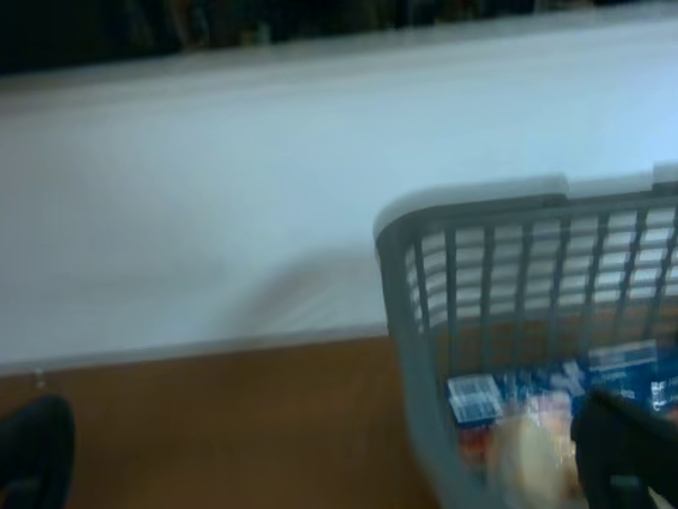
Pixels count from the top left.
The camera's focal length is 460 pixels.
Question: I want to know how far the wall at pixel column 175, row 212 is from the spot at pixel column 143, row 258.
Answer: 87 mm

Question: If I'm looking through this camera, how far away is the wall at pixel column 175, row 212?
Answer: 575 mm

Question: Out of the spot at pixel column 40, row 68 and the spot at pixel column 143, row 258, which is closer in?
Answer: the spot at pixel column 40, row 68

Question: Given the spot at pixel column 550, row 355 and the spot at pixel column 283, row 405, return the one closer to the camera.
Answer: the spot at pixel column 550, row 355

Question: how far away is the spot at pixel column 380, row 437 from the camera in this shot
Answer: 528 mm

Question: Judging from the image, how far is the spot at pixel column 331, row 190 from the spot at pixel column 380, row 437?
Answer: 299 mm

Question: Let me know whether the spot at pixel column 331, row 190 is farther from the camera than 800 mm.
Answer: no

